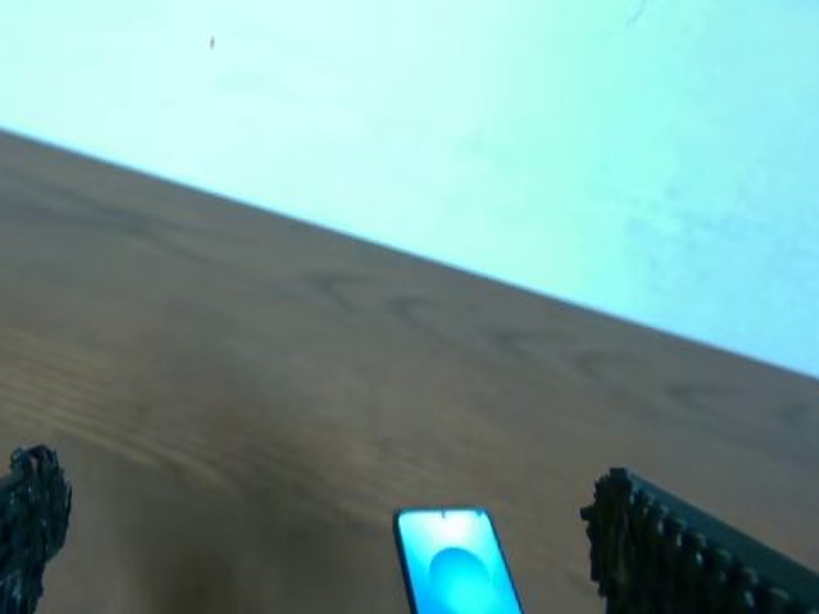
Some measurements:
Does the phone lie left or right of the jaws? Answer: I'm going with right.
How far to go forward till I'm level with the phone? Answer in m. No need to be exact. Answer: 0.18 meters ahead.
